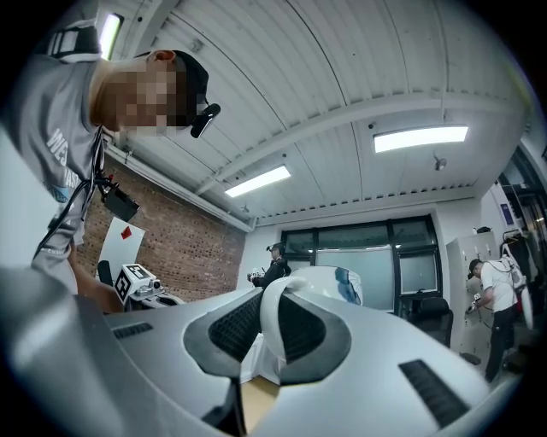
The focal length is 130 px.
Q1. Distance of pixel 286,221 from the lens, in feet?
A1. 11.0 ft

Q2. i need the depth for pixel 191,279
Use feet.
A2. 8.3 ft

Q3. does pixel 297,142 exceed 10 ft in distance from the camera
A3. no

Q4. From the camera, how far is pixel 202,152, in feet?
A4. 6.1 ft

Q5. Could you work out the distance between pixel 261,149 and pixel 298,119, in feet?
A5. 1.9 ft

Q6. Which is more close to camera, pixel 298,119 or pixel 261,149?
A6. pixel 298,119

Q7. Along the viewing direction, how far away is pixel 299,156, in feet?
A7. 5.7 ft

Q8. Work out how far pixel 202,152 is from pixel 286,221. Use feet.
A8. 8.0 ft

